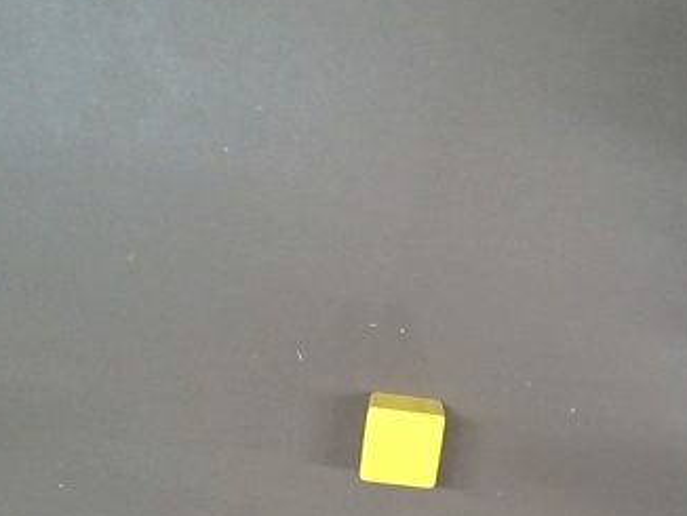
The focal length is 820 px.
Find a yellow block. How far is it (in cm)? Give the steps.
Pixel: (401, 441)
Edge pixels: (396, 484), (409, 397)
Size in pixels = √((409 - 396)² + (484 - 397)²) = 88 px
True size ≈ 5.8 cm
Distance = focal length × true size / size in pixels = 820 × 5.8 / 88 = 54.0 cm
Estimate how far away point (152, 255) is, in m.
0.547
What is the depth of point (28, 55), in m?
0.521
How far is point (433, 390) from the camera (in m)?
0.571
